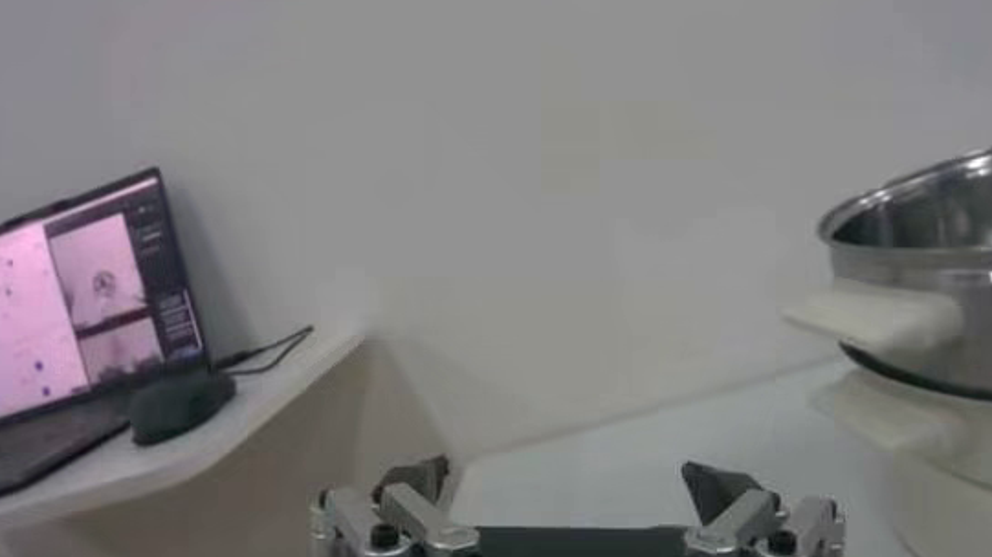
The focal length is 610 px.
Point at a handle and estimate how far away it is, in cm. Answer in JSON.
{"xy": [884, 319], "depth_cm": 29.5}
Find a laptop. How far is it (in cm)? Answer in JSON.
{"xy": [74, 303], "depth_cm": 74.2}
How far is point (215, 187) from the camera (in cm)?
72.8
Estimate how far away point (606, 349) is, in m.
0.721
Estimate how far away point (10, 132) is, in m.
0.743
